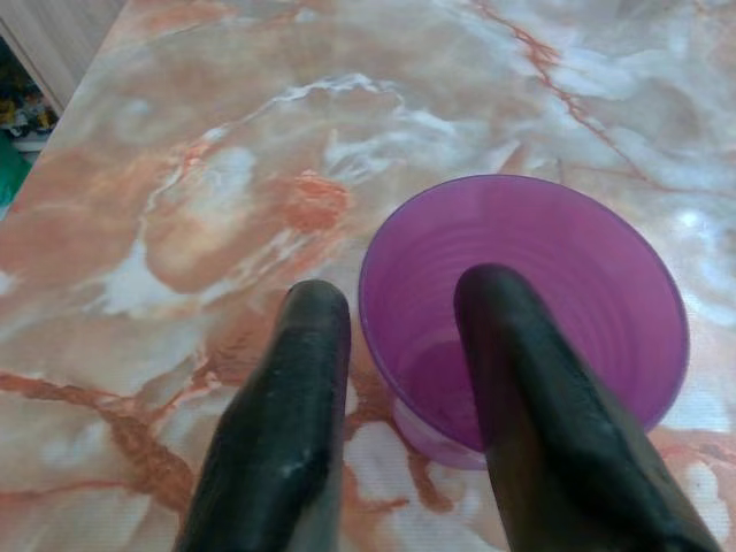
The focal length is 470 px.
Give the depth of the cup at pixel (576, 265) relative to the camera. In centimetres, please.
Roughly 13.1 centimetres.
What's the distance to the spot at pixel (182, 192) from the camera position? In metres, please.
Looks like 0.253 metres.
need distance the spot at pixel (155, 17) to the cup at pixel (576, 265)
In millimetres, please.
About 385 millimetres.
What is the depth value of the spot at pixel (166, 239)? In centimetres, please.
Around 23.4 centimetres.
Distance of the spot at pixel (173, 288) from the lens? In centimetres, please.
It's roughly 21.7 centimetres from the lens.
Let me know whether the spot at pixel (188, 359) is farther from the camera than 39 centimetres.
no
